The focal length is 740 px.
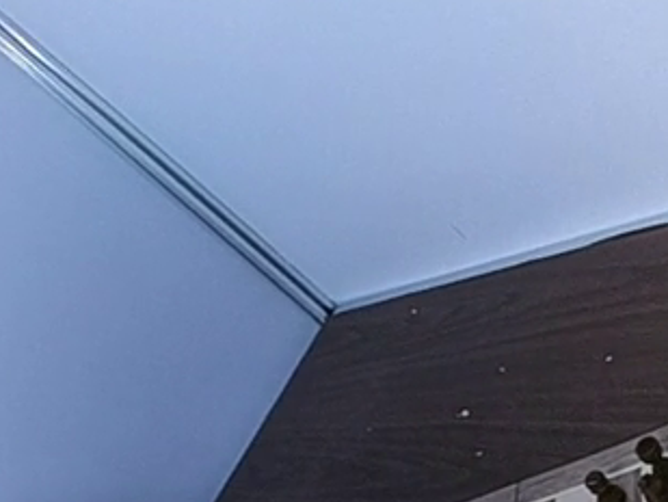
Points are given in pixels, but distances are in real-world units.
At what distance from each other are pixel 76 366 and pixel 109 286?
0.109 meters

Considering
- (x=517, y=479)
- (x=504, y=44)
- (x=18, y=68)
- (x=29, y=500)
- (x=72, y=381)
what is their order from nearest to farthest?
1. (x=517, y=479)
2. (x=504, y=44)
3. (x=29, y=500)
4. (x=72, y=381)
5. (x=18, y=68)

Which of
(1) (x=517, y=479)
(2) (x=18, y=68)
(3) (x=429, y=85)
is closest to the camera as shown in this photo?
(1) (x=517, y=479)

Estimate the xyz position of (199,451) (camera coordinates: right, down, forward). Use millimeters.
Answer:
(-168, 250, 886)

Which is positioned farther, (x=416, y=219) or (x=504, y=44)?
(x=416, y=219)

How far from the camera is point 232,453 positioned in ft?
2.999

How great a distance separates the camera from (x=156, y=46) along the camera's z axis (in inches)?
30.98

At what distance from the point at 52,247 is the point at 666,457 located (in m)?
0.725

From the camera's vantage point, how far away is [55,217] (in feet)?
2.823

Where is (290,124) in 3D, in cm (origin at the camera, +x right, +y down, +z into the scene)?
(-4.5, -13.6, 78.0)

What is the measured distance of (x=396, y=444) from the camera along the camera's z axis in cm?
63.4

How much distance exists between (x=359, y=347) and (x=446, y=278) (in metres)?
0.127

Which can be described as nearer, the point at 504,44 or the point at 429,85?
the point at 504,44

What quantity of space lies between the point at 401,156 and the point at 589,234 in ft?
0.657

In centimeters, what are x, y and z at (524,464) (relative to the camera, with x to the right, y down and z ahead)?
(13.6, 14.8, 49.2)

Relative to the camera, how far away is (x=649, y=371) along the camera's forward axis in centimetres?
46.6

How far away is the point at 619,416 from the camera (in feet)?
1.494

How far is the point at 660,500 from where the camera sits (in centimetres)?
32.3

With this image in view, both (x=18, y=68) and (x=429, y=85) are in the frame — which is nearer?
(x=429, y=85)

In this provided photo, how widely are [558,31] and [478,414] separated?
0.309 m

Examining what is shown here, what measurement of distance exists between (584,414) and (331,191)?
0.427 m

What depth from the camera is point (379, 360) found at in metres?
0.776

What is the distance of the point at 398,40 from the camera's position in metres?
0.619
